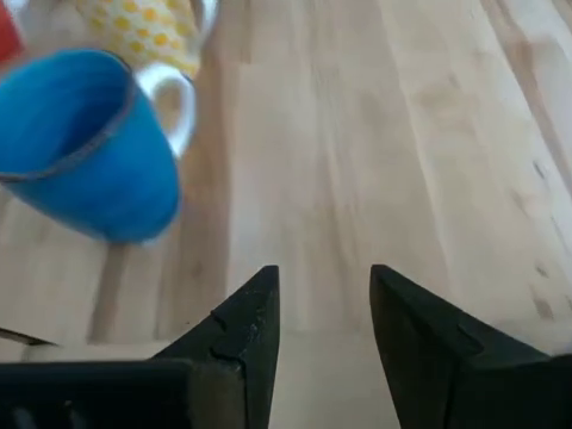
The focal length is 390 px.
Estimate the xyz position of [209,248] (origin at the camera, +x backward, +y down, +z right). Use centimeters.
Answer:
(-25.8, 2.3, -5.1)

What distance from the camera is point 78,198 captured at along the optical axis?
0.637 ft

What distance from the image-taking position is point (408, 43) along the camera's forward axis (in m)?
0.330

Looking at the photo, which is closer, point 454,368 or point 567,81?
point 454,368

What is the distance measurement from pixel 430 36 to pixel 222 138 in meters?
0.200

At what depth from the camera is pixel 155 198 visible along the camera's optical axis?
23.3 centimetres

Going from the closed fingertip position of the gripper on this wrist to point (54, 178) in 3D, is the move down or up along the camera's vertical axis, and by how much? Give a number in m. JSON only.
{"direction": "up", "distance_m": 0.036}

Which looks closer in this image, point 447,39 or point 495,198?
point 495,198

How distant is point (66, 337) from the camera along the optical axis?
0.241 meters

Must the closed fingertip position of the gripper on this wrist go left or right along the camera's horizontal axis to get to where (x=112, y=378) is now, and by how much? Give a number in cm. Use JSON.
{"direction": "left", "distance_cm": 2.8}

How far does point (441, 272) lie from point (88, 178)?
0.199 m

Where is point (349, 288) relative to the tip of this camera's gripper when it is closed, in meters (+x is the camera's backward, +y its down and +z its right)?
(-0.123, 0.026, 0.026)

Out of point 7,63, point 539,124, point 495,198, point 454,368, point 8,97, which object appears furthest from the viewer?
point 7,63

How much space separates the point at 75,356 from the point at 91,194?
8.1 cm

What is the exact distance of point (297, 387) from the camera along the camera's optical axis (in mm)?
188

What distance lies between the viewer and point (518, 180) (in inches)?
9.92

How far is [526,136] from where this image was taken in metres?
0.268

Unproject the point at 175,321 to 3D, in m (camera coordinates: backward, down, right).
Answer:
(-0.236, 0.065, -0.067)

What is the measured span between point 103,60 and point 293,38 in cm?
19.4

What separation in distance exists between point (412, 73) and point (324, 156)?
0.108 meters

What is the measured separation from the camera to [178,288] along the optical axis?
0.810 ft

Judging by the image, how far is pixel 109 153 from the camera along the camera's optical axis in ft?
0.602

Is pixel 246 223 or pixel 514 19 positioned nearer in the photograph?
pixel 246 223

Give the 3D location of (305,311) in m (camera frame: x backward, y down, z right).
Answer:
(-0.229, 0.058, 0.012)

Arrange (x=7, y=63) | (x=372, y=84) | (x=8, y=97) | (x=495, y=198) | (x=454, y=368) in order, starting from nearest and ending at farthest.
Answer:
1. (x=454, y=368)
2. (x=8, y=97)
3. (x=495, y=198)
4. (x=372, y=84)
5. (x=7, y=63)

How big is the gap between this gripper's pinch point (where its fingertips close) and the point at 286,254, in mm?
140

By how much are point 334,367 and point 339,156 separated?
149 mm
